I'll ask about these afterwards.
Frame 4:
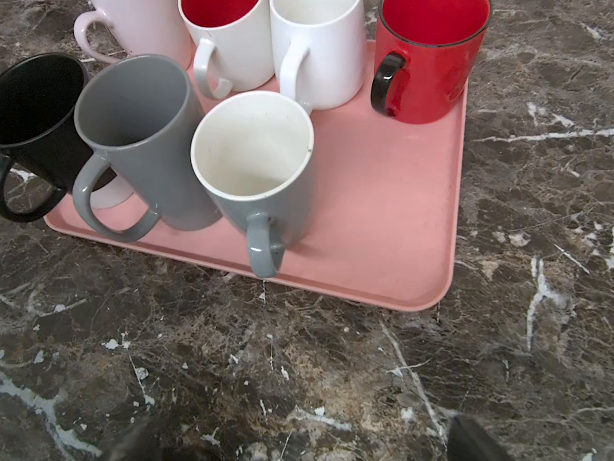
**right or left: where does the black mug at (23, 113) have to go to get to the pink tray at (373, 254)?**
right

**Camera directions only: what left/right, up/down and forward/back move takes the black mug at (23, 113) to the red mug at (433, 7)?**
right 353mm, up 93mm, forward 14mm

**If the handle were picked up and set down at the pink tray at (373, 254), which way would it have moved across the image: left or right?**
right

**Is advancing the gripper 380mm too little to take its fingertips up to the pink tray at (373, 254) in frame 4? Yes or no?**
no

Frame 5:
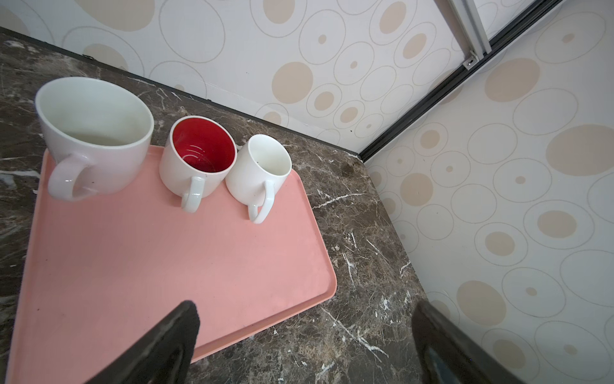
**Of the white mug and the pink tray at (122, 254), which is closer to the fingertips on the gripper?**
the pink tray

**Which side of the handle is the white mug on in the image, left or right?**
left

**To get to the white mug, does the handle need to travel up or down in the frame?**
up

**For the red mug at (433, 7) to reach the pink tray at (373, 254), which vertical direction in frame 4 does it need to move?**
down

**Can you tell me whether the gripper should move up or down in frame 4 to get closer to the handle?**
up

